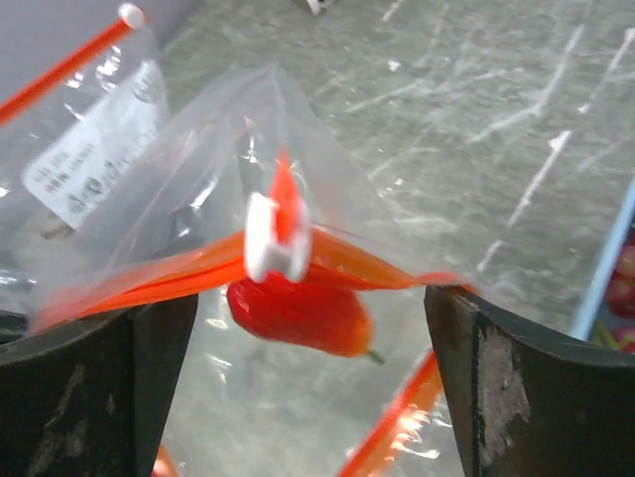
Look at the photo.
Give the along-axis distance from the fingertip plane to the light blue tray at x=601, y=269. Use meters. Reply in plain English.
Around 0.039 m to go.
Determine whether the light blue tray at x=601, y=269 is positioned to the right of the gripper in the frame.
Yep
